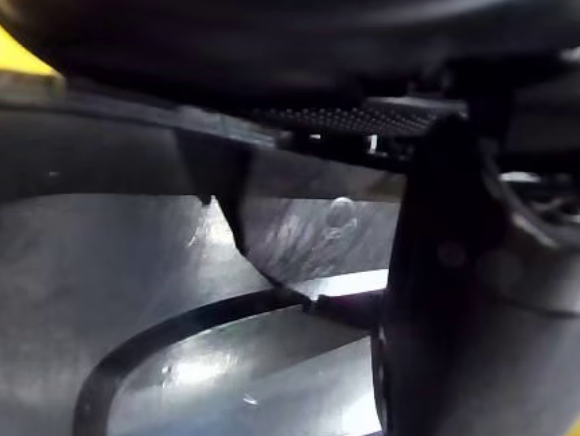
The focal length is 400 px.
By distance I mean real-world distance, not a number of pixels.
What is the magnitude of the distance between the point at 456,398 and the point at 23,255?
93mm

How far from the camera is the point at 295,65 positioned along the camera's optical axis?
0.208ft

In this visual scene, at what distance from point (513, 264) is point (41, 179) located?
84 millimetres

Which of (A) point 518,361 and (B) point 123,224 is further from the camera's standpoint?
(B) point 123,224

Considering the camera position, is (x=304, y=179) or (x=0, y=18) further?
(x=304, y=179)

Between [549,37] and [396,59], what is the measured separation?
2.0cm

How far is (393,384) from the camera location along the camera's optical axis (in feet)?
0.275

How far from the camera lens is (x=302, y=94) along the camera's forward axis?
69mm

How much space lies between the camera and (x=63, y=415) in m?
0.109

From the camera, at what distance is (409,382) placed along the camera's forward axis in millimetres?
78

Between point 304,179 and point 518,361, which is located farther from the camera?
point 304,179

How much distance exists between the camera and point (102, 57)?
0.068m

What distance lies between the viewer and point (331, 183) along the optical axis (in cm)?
9.4

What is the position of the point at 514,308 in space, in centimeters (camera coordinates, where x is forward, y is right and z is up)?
(5.3, 3.0, -1.2)

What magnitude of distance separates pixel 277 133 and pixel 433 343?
0.152 feet

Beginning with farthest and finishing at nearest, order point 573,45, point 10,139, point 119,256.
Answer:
point 119,256
point 10,139
point 573,45

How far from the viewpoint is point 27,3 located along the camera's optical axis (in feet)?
0.212

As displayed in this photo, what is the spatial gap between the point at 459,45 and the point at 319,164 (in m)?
0.038

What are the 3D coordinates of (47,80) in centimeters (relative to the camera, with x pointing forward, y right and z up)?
(7.0, -4.0, 2.3)

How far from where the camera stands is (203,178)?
0.080 m

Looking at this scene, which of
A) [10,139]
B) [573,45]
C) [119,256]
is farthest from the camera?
[119,256]

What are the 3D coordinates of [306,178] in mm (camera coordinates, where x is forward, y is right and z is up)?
(92, 4, 9)
